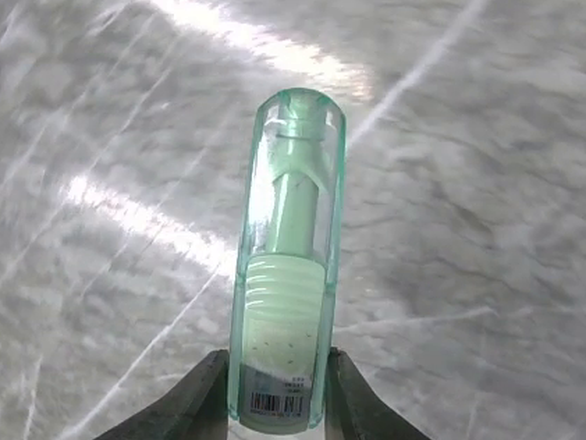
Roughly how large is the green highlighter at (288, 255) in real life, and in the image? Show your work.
Actual size ≈ 8.0 cm
Edge pixels: (273, 433), (302, 89)
Size in pixels = sqrt((302 - 273)^2 + (433 - 89)^2) = 345 px
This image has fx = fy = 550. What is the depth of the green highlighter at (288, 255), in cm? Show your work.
Depth = focal length * actual size / size in pixels = 550 * 8.0 / 345 = 12.8 cm
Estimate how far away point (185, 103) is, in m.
0.225
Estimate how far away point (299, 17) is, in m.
0.206
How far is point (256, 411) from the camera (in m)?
0.099
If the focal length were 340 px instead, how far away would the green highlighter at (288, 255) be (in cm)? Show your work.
Depth = focal length * actual size / size in pixels = 340 * 8.0 / 345 = 7.9 cm
